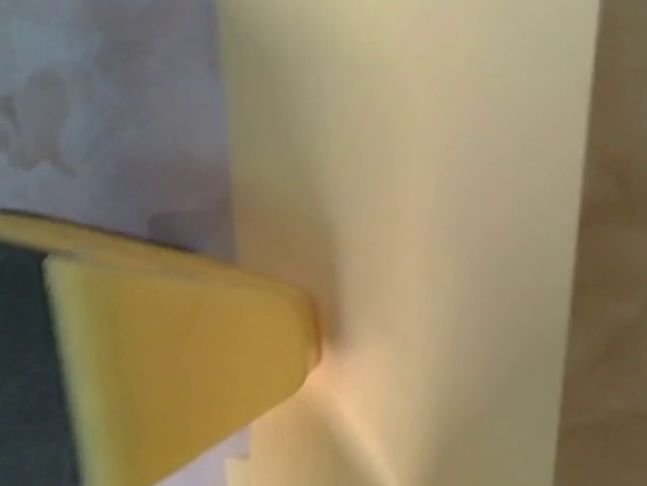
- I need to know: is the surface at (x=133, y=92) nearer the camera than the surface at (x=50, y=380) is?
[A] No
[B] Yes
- [A] No
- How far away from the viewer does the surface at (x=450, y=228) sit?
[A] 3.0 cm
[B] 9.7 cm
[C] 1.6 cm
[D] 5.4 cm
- [B] 9.7 cm
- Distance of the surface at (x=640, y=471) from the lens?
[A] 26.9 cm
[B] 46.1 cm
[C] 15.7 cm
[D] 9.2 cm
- [D] 9.2 cm
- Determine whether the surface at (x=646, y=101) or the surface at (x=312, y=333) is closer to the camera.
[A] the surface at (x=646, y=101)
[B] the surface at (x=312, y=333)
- [A] the surface at (x=646, y=101)
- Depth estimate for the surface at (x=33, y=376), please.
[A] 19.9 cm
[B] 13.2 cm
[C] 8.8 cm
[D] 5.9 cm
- [C] 8.8 cm
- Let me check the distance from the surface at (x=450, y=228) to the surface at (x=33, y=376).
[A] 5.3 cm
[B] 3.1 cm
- [A] 5.3 cm
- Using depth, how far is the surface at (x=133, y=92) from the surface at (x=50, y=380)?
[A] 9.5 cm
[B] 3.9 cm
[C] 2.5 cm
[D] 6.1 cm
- [A] 9.5 cm
